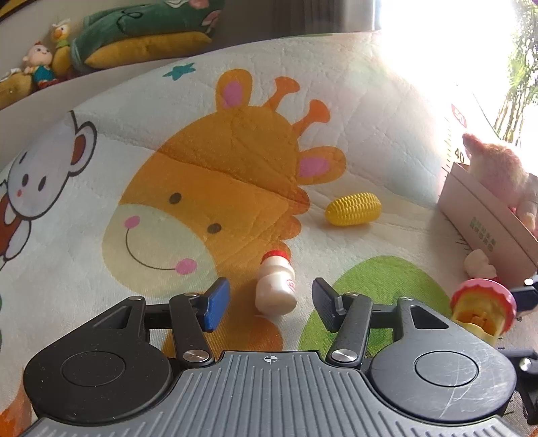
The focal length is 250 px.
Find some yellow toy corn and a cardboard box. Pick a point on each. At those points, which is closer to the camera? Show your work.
Yellow toy corn: at (353, 208), depth ≈ 23.7 cm
Cardboard box: at (484, 219), depth ≈ 20.0 cm
Comparison: 20.0 < 23.7
Answer: cardboard box
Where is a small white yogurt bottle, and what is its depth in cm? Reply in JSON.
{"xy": [276, 287], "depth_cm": 14.4}
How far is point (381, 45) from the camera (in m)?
0.31
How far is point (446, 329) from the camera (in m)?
0.06
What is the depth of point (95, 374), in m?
0.04
